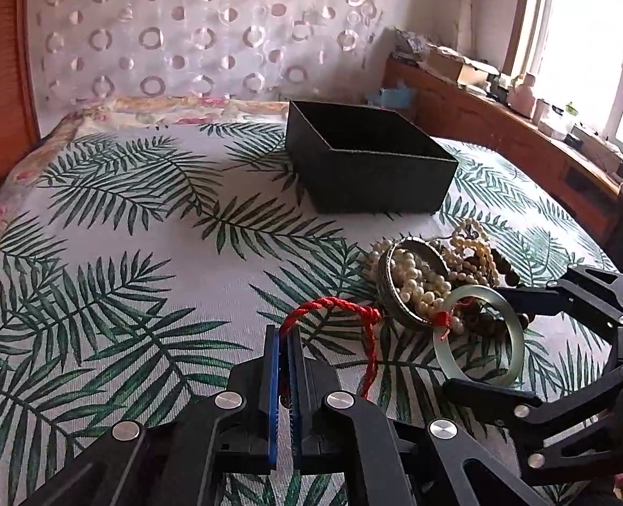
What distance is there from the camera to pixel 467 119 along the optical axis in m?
1.514

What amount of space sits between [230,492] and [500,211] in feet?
1.216

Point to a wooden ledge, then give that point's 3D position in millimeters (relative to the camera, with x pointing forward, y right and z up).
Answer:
(525,129), at (1194, 986, 553)

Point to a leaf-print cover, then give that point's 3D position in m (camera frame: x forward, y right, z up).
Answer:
(123,263), at (0.188, -0.121, -0.007)

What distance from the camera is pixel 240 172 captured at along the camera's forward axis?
0.296 meters

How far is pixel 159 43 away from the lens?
1525mm

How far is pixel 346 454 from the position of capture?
0.064 meters

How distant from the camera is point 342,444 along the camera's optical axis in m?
0.067

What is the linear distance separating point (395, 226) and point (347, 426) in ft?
0.723

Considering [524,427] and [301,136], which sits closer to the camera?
[524,427]

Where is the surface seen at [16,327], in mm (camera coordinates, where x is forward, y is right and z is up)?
(132, -171, -45)

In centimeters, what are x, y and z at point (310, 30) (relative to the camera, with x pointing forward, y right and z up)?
(176.3, 2.4, 142.5)

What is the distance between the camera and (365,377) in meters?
0.162

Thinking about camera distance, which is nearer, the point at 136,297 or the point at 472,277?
the point at 136,297

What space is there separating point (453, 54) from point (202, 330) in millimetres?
1987

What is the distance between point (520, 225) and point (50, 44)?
235.5cm

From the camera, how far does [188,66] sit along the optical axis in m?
1.692

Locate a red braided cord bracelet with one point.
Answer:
(337, 310)

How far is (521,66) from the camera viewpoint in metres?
1.513

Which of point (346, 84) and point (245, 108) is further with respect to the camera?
point (346, 84)
